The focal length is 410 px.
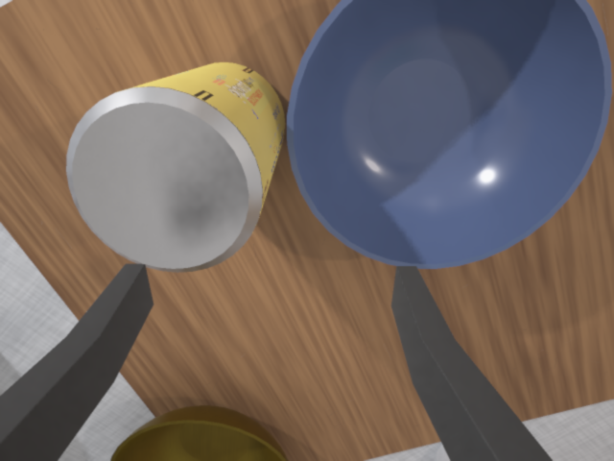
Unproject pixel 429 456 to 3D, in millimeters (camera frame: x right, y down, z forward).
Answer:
(111, 205, 374)

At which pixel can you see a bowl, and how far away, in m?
[446,123], 0.240 m

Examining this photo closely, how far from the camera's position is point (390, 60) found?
0.226 meters

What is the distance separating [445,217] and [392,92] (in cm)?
7.8

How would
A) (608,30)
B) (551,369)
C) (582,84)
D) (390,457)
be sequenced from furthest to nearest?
(390,457)
(551,369)
(608,30)
(582,84)

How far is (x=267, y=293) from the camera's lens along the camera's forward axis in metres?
0.299

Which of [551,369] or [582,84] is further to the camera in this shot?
[551,369]

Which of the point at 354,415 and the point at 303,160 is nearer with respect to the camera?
the point at 303,160

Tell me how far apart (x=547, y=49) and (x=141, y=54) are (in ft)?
0.694

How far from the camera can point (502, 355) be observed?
320 mm

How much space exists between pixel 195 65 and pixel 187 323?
183mm

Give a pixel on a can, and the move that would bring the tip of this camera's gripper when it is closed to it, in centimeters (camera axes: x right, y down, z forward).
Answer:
(177, 165), offset (-3.1, -3.7, 0.8)

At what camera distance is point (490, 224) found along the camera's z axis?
9.07 inches

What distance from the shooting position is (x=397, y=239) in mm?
236

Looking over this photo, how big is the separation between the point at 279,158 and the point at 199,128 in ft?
0.428

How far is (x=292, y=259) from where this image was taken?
0.287 metres

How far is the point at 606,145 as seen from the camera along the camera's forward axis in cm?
24.8

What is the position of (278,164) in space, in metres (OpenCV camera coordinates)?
(-0.018, -0.041, 0.257)

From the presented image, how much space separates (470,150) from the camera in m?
0.245
